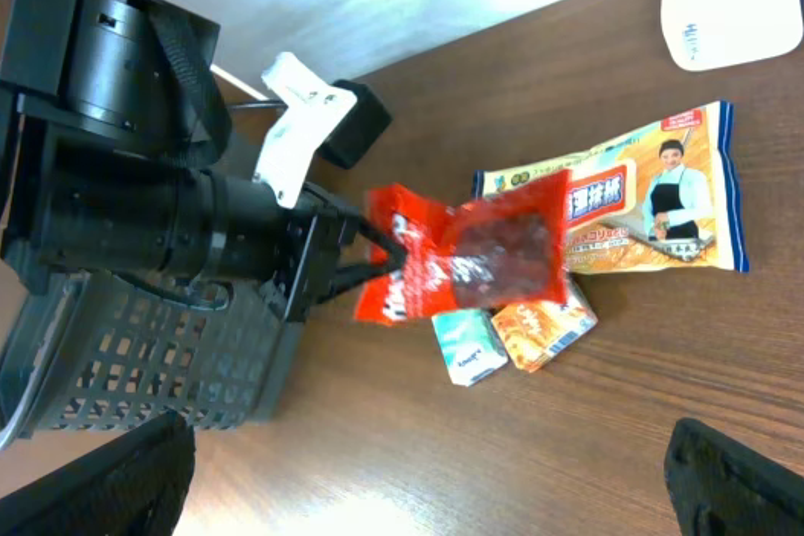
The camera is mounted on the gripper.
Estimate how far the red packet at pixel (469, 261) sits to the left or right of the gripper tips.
The arm's lateral step to align the jaws with the red packet at pixel (469, 261) is 1.0 inches right.
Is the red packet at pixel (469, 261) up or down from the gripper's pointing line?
For pointing at the red packet at pixel (469, 261), the required vertical shift in the gripper's own frame is down.
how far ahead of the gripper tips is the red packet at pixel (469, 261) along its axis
The approach-axis offset between the TCP and the red packet at pixel (469, 261) is 8.7 inches.
